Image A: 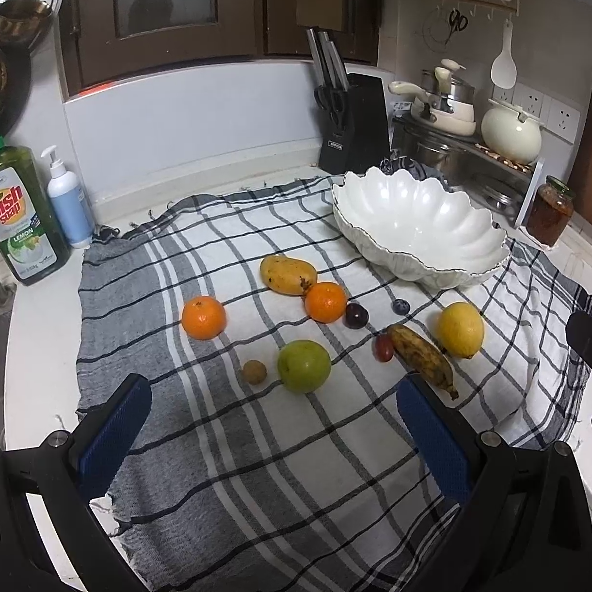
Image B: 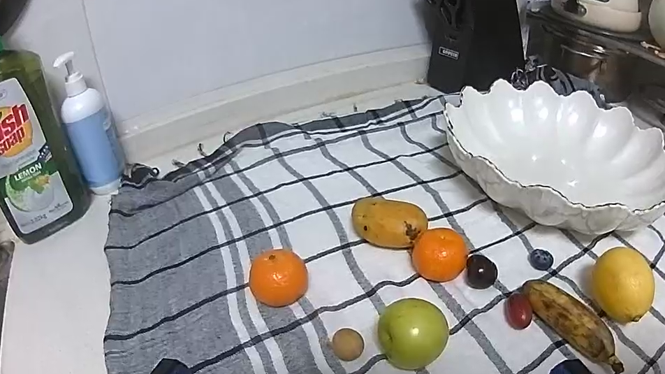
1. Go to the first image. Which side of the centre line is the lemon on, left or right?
right
